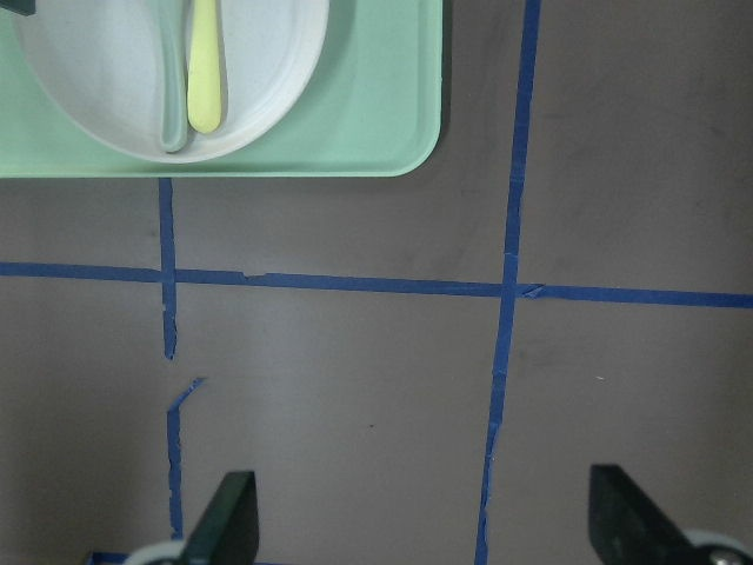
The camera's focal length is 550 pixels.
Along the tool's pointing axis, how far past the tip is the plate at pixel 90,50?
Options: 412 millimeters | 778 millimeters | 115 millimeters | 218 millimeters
218 millimeters

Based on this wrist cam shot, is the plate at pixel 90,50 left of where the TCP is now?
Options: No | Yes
Yes

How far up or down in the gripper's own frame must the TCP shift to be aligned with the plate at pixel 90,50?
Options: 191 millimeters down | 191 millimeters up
191 millimeters up

